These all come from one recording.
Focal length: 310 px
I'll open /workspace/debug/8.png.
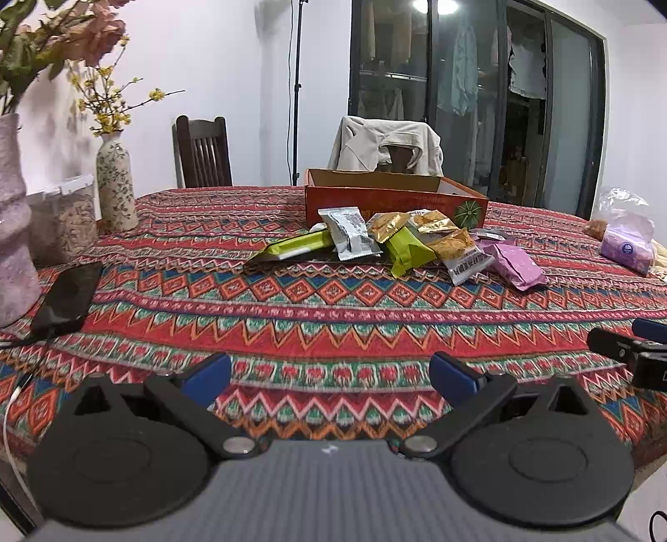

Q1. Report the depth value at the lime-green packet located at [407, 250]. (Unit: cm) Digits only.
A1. 36.0

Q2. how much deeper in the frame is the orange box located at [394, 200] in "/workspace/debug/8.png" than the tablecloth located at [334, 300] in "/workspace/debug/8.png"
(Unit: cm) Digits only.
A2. 17.9

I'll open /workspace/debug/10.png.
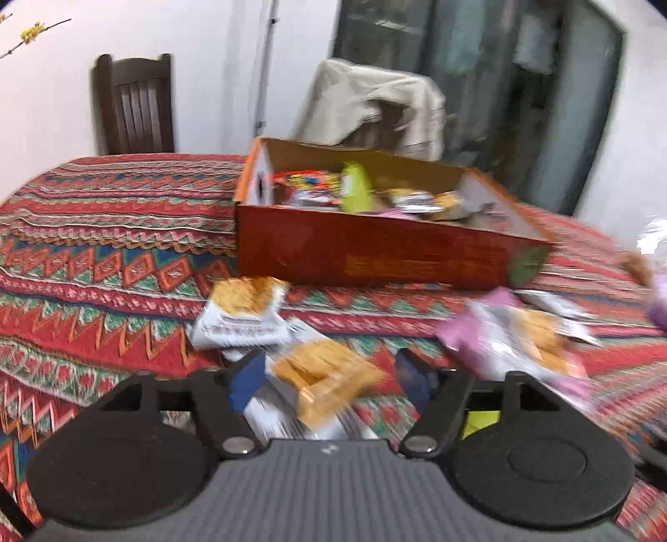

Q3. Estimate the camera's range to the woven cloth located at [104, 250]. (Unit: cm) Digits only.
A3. 24.7

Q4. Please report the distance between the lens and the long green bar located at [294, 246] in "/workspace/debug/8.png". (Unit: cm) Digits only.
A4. 36.4

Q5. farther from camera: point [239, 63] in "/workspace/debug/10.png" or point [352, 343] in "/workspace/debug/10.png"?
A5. point [239, 63] in "/workspace/debug/10.png"

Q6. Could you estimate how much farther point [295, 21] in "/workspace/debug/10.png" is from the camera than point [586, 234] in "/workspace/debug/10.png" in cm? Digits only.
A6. 68.5

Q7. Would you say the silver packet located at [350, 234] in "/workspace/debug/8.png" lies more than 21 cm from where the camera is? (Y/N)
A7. Y

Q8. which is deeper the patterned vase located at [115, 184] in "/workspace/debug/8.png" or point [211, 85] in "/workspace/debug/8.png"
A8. point [211, 85] in "/workspace/debug/8.png"

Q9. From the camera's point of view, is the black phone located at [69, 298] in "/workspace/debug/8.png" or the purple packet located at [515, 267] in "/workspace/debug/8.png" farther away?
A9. purple packet

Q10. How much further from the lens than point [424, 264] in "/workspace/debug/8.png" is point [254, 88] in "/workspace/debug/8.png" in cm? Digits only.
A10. 122.1

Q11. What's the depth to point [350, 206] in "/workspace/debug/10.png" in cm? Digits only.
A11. 30.8

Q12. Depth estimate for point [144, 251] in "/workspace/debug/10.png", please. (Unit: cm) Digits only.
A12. 25.8

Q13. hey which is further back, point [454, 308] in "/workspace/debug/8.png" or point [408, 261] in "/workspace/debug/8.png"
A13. point [408, 261] in "/workspace/debug/8.png"

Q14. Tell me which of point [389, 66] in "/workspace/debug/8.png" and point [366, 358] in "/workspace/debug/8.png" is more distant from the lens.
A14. point [389, 66] in "/workspace/debug/8.png"

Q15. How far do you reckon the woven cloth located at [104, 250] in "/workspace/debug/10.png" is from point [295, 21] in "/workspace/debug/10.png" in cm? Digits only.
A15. 167.7

